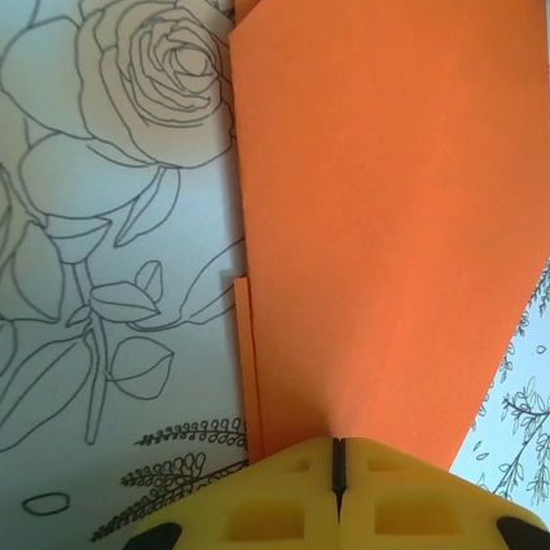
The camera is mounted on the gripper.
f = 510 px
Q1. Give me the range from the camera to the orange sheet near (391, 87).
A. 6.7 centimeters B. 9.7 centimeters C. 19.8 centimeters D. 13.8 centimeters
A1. B

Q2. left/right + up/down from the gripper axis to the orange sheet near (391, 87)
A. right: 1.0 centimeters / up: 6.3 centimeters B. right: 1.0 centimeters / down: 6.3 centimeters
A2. A

